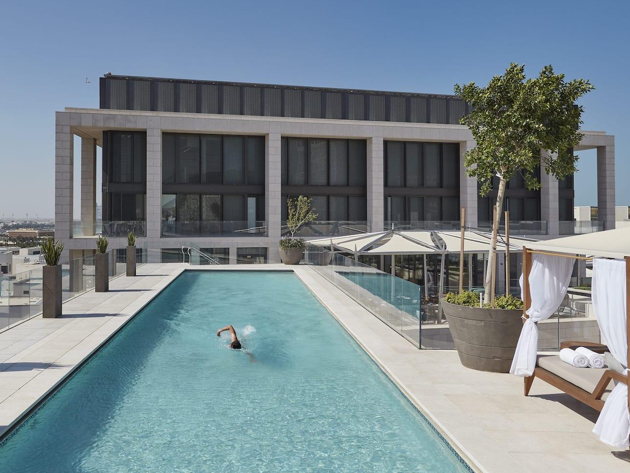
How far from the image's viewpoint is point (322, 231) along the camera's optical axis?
99.5ft

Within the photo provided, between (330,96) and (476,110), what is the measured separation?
28530 millimetres

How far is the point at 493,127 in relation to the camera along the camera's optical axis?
9723mm

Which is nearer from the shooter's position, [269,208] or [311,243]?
[311,243]

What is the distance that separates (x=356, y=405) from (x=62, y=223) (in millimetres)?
24889

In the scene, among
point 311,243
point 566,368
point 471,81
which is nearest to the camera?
point 566,368

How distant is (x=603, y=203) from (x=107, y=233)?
32.4 m

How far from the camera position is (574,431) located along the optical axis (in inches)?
240

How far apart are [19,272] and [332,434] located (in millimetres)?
7911

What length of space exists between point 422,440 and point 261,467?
1797mm

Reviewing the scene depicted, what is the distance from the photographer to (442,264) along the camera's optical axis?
14284 millimetres

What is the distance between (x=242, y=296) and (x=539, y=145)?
10.2 meters

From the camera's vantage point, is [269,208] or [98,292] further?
[269,208]

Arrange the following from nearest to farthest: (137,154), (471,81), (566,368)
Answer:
(566,368) → (471,81) → (137,154)

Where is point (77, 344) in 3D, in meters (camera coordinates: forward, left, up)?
(8.99, 4.32, -1.96)

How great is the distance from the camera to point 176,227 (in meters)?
29.2

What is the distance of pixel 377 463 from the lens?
18.4 ft

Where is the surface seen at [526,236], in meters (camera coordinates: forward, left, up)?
(32.37, -11.32, 0.08)

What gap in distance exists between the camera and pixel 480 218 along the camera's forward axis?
123 ft

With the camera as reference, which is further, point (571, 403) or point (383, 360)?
point (383, 360)

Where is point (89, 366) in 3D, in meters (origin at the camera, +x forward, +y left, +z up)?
(8.08, 3.67, -2.10)

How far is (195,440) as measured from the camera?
5864 mm

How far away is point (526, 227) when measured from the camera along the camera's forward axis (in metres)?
33.4
